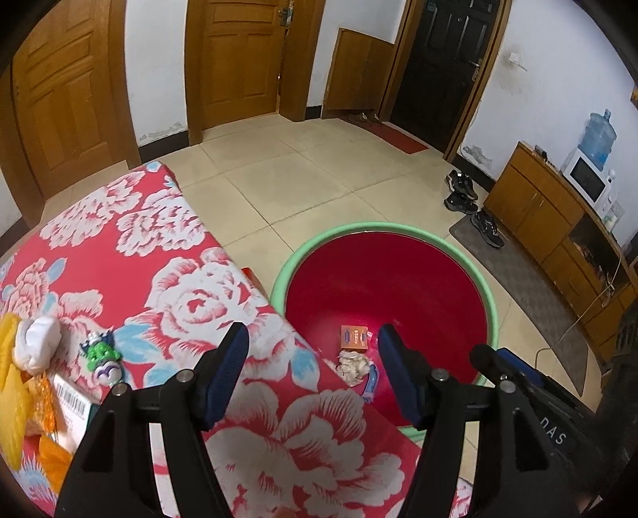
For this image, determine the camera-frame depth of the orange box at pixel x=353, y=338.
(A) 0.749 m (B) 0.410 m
(B)
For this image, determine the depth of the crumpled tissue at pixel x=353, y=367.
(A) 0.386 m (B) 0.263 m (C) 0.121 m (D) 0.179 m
(A)
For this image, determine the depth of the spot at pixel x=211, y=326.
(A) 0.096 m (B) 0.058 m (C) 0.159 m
(C)
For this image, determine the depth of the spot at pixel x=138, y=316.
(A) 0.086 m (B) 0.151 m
(B)
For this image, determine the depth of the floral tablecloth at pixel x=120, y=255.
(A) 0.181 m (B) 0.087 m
(A)
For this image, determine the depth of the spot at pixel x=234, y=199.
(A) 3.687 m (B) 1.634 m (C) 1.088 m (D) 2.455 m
(C)
